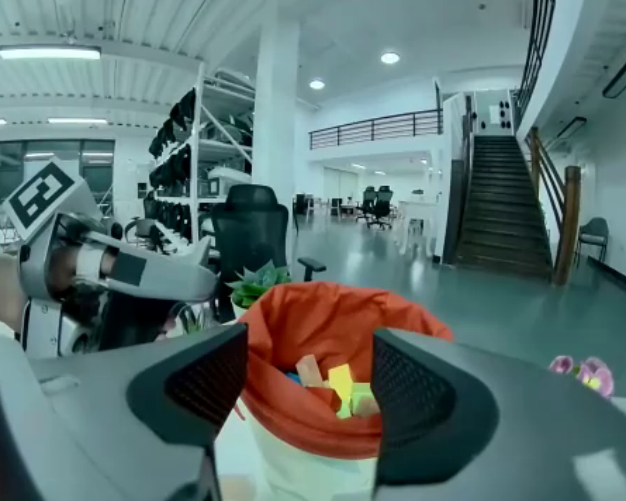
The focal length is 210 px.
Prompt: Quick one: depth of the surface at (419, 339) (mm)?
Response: That's 74 mm.

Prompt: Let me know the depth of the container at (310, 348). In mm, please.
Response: It's 264 mm away.

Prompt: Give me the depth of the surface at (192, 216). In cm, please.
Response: Around 130.9 cm.

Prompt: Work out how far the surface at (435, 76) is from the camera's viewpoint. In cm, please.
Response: Depth: 395.8 cm.

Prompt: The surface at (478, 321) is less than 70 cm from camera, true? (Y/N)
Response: N

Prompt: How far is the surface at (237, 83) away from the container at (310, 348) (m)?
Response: Close to 1.877 m.

